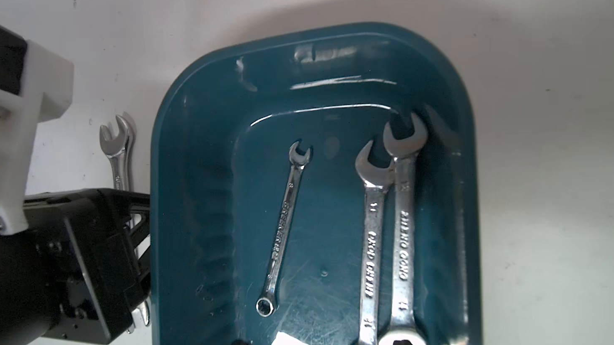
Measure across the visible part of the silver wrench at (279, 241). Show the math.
Actual size ≈ 11.3 cm
Opposite edges: (263, 316), (299, 154)
Apparent size = √((299 - 263)² + (316 - 154)²) = 166 px
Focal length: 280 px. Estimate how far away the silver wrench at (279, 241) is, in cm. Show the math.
Distance = focal length × actual size / apparent size = 280 × 11.3 / 166 = 19.1 cm
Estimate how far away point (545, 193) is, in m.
0.161
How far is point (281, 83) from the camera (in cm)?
17.5
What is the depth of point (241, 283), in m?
0.212
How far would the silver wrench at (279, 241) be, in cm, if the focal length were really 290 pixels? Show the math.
Distance = focal length × actual size / apparent size = 290 × 11.3 / 166 = 19.7 cm
